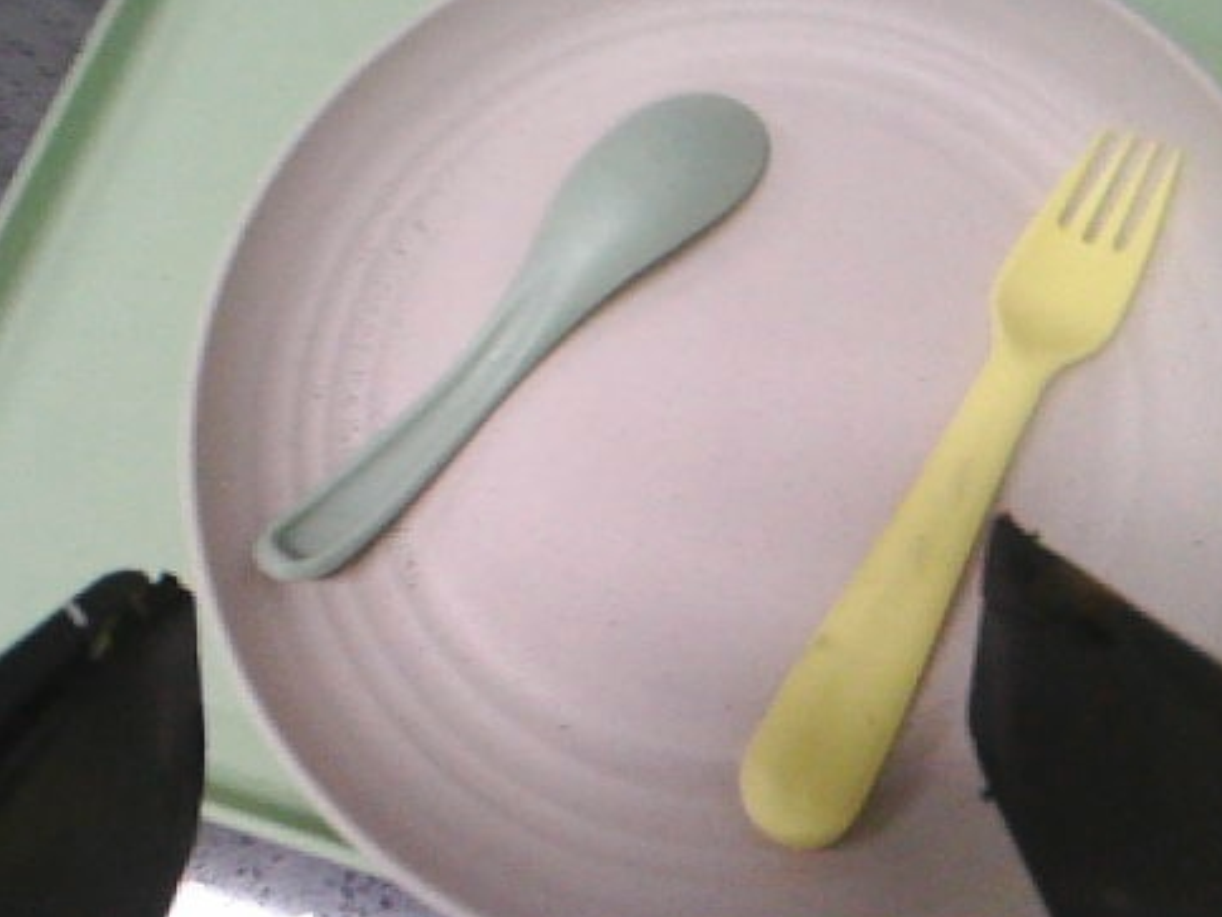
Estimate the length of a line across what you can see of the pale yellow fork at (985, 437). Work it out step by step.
Actual span ≈ 16.1 cm
Endpoints: (772, 837), (1143, 142)
Apparent span = √((1143 − 772)² + (837 − 142)²) = 788 px
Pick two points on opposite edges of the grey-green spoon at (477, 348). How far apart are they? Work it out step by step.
Actual span ≈ 15.0 cm
Endpoints: (255, 553), (742, 105)
Apparent span = √((742 − 255)² + (553 − 105)²) = 662 px
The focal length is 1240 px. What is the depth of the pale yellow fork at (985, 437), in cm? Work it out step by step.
Distance = focal length × actual span ÷ apparent span = 1240 × 16.1 ÷ 788 = 25.3 cm
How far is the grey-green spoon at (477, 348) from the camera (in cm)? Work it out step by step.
Distance = focal length × actual span ÷ apparent span = 1240 × 15.0 ÷ 662 = 28.1 cm
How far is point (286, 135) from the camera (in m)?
0.323
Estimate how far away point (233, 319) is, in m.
0.273
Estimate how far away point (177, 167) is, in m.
0.324
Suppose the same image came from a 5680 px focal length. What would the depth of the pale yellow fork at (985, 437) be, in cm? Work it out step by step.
Distance = focal length × actual span ÷ apparent span = 5680 × 16.1 ÷ 788 = 116.1 cm
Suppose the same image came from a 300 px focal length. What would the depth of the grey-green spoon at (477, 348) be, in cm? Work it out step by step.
Distance = focal length × actual span ÷ apparent span = 300 × 15.0 ÷ 662 = 6.8 cm
